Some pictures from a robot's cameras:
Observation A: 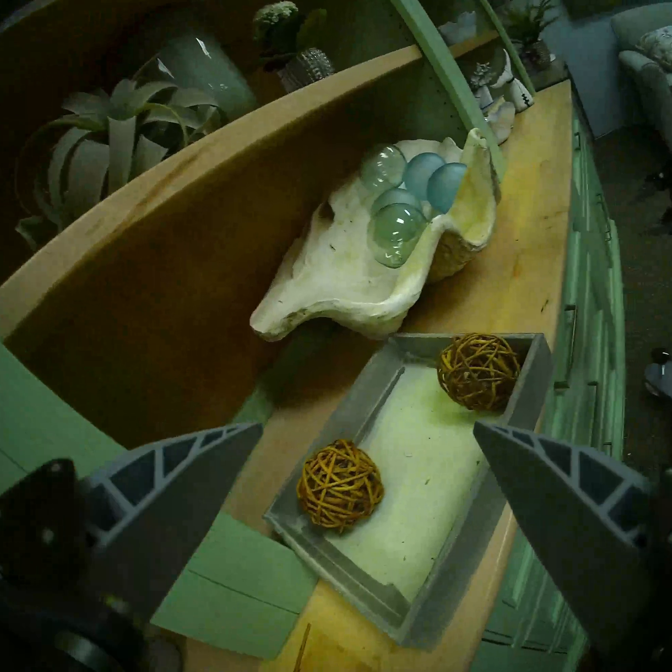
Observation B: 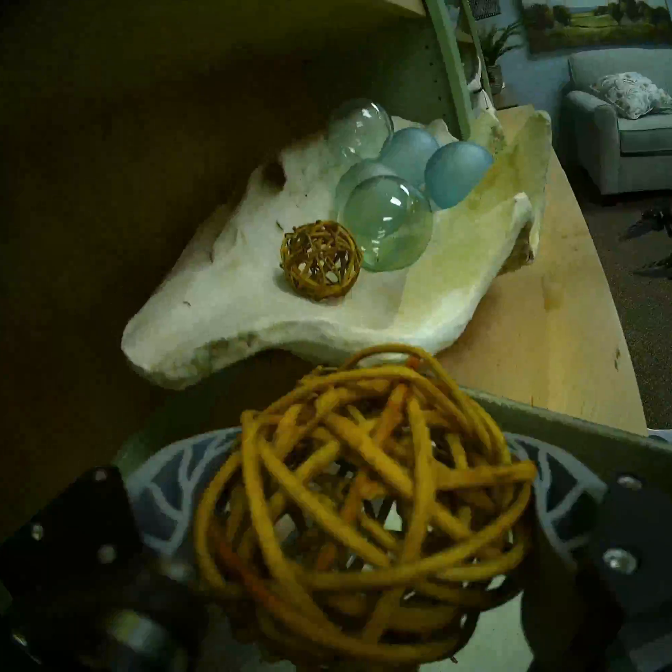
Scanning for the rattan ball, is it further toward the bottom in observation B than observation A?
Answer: no
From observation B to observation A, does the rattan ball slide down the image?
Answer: yes
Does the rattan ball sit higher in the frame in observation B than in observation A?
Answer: yes
